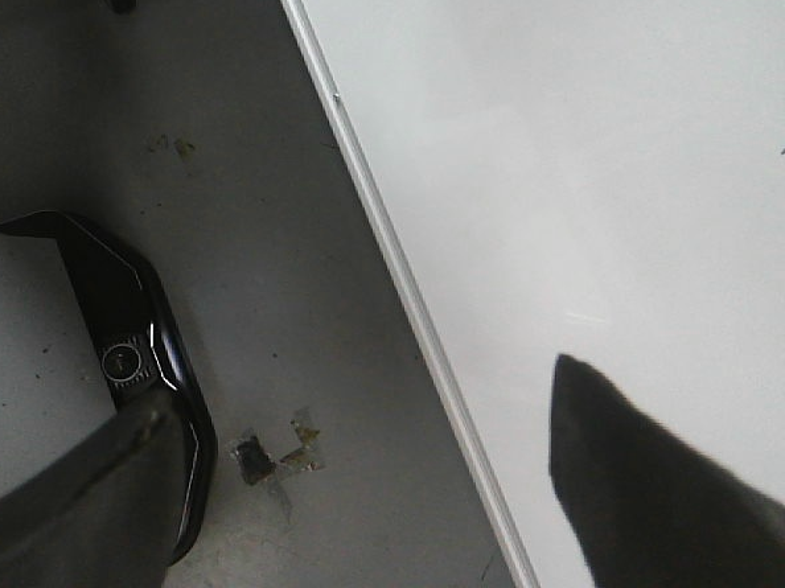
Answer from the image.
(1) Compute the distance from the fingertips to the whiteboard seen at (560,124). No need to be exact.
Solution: Approx. 26 cm.
